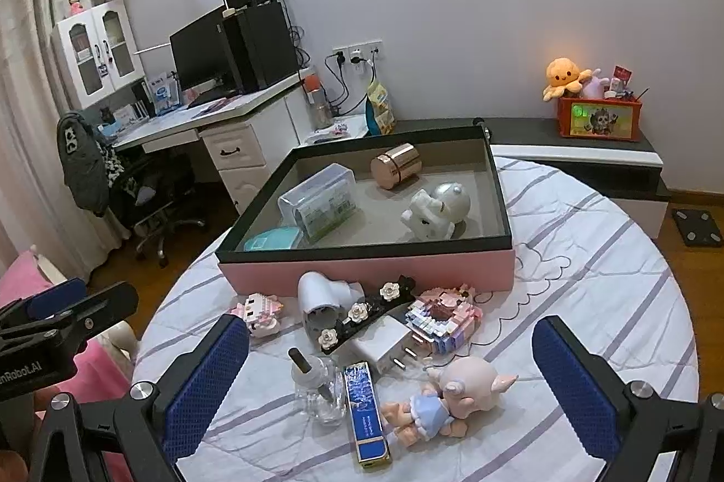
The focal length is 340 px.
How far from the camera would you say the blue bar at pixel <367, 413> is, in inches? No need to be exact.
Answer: ~8 inches
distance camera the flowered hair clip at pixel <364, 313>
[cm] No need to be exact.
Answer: ~25 centimetres
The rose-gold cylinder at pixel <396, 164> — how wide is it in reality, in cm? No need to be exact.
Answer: ~4 centimetres
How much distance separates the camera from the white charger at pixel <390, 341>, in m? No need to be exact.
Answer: ~0.24 metres
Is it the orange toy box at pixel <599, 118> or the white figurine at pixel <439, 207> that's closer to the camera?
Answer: the white figurine
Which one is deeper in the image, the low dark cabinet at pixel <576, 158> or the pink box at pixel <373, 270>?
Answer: the low dark cabinet
